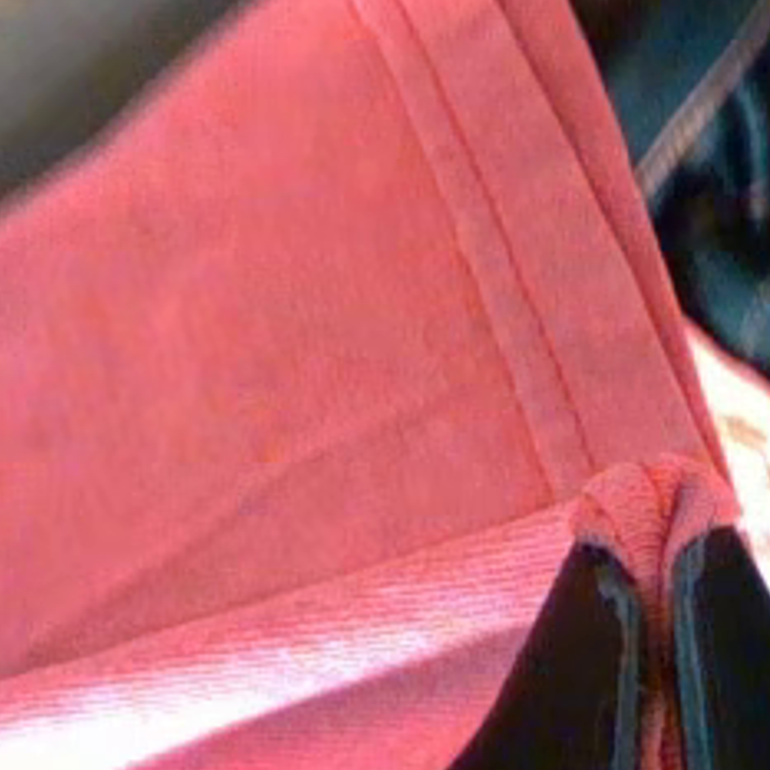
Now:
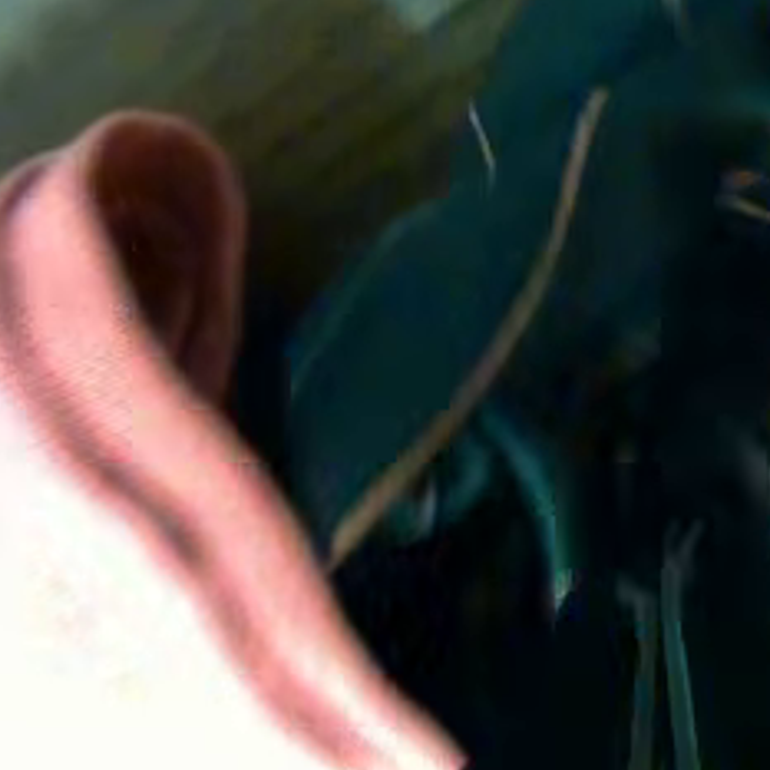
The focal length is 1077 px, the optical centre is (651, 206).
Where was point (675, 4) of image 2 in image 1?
out of view
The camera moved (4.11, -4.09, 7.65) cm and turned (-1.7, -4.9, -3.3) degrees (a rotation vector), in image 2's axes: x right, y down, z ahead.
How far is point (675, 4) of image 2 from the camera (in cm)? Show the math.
Match in image 1: out of view, so can't triangulate
Depth ≈ 8.4 cm
